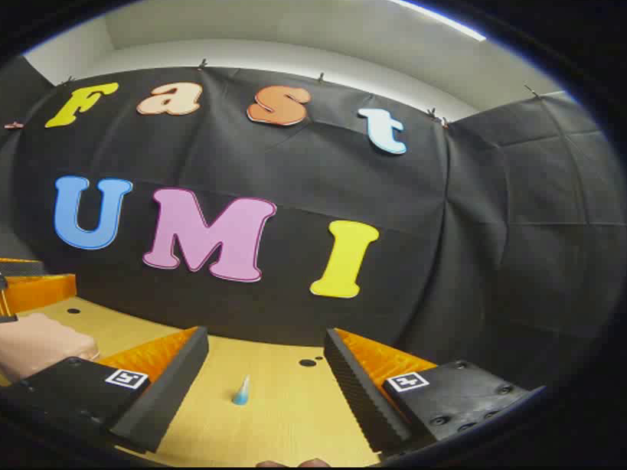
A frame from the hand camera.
* **the point at (249, 397) z distance from camera:** 43.2 centimetres
* **the point at (151, 351)–the point at (328, 116) distance:** 83.5 centimetres
* **the point at (328, 116) depth from viewpoint:** 70.3 centimetres
